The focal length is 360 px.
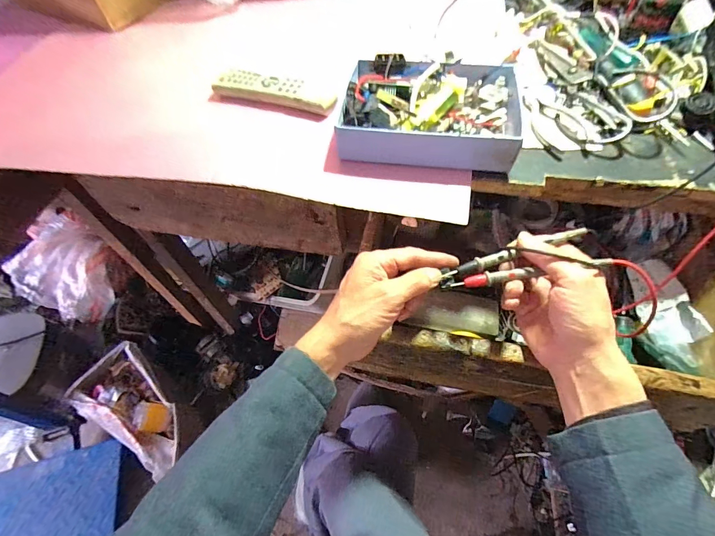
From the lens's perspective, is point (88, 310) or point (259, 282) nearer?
point (259, 282)

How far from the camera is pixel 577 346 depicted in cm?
30.0

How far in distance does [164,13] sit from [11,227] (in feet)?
1.52

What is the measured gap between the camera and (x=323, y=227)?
0.52 m

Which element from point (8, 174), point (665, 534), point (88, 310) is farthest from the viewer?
point (88, 310)

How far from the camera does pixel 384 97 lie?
38.4 cm

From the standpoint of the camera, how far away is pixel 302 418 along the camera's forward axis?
0.965 feet

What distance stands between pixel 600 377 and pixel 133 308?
1.28 metres

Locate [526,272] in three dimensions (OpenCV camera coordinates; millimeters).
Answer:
(154, 4, 329)

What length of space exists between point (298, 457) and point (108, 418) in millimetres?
824

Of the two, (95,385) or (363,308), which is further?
(95,385)

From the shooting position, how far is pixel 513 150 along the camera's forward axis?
0.34 metres

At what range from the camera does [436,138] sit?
0.36 m

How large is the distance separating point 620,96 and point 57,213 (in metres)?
1.42

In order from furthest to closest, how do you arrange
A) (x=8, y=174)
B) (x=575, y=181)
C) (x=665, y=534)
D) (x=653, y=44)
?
(x=8, y=174) → (x=653, y=44) → (x=575, y=181) → (x=665, y=534)

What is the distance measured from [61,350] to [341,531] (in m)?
1.00

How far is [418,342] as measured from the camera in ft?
1.19

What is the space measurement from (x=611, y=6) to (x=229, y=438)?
0.69 meters

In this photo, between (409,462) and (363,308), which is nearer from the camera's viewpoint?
(363,308)

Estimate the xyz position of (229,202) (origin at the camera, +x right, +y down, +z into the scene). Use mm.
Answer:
(-181, -93, 509)

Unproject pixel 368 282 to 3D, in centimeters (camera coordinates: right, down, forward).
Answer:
(1.0, 1.3, 32.5)

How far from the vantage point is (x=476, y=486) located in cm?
91.7

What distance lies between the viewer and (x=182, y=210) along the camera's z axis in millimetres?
555
